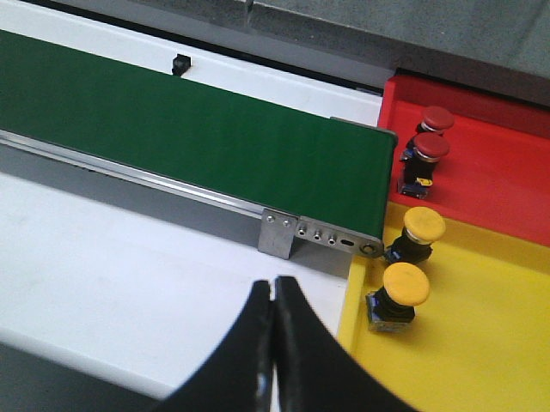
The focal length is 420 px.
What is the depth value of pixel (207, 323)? 38.2 centimetres
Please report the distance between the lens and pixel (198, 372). 7.2 centimetres
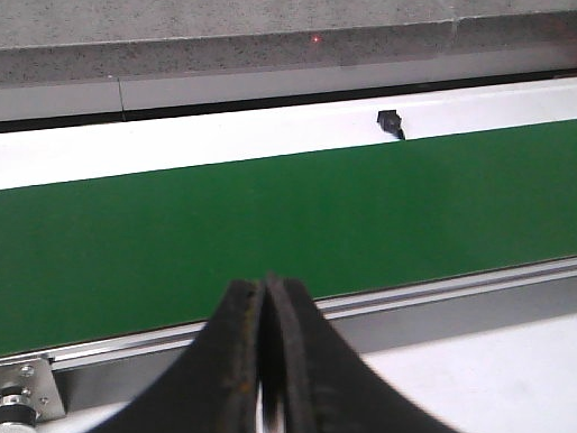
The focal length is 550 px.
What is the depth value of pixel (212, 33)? 55.3 centimetres
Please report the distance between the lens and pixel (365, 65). 63.4 centimetres
